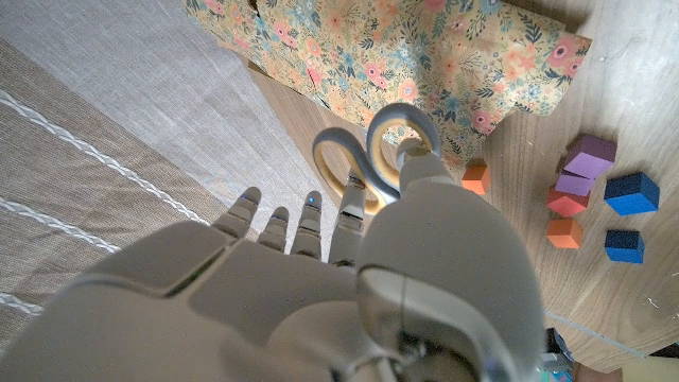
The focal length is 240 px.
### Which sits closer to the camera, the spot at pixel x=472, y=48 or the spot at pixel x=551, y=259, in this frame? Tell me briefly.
That's the spot at pixel x=472, y=48.

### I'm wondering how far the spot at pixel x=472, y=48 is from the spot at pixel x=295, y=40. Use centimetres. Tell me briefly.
Somewhere around 19.4 cm.

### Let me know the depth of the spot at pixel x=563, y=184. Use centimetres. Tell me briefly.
Somewhere near 26.0 cm.

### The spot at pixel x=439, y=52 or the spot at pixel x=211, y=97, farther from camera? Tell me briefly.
The spot at pixel x=211, y=97 is farther.

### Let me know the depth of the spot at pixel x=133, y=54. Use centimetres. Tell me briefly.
Around 38.3 cm.

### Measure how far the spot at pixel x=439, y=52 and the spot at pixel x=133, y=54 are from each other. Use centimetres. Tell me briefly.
I'd say 47.2 cm.

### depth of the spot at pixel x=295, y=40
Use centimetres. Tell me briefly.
Roughly 28.2 cm from the viewpoint.

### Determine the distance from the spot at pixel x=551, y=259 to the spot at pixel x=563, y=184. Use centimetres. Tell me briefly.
Estimated: 20.5 cm.

